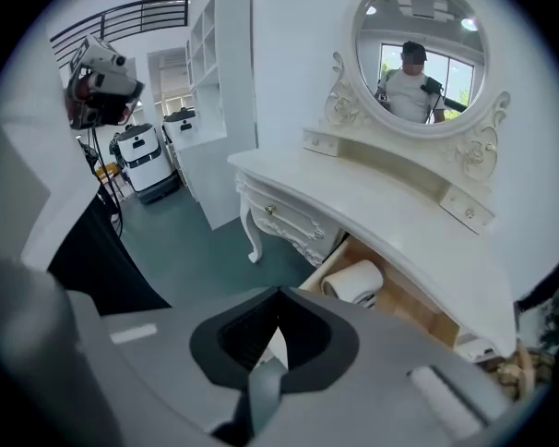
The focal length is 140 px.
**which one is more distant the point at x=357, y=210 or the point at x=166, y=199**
The point at x=166, y=199, by depth.

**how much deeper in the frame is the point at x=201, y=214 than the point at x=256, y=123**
The point at x=201, y=214 is farther by 0.465m.

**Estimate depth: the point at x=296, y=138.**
Roughly 0.753m.

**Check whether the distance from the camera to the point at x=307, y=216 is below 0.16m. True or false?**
false

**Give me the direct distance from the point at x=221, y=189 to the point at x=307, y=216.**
About 0.971m, straight-line.

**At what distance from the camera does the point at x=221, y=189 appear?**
I'd say 1.099m.

